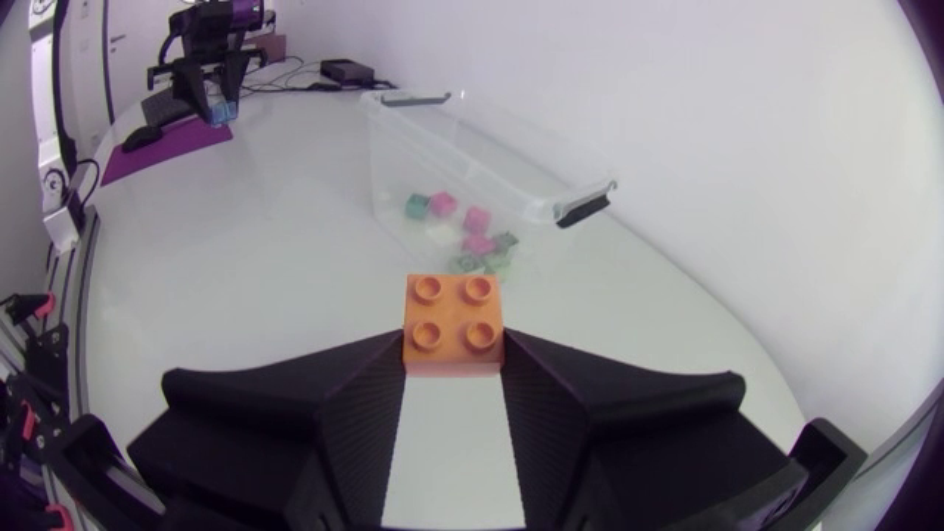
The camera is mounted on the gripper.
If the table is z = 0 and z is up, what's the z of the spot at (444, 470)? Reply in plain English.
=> Measured up from the table, the spot at (444, 470) is at 0.0 in.
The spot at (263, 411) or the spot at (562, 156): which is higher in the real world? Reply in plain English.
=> The one that's higher is the spot at (263, 411).
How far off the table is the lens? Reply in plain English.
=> The lens's height over the table is 11.4 in.
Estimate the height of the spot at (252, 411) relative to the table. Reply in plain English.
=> The spot at (252, 411) is 9.6 in above the table.
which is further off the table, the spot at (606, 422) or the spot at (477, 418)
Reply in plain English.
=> The one that's higher is the spot at (606, 422).
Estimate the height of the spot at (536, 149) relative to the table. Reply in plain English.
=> The spot at (536, 149) is 5.7 in above the table.
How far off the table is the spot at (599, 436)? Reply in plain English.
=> Measured up from the table, the spot at (599, 436) is at 9.8 in.
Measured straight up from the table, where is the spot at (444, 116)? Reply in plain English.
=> The spot at (444, 116) is 5.3 in above the table.
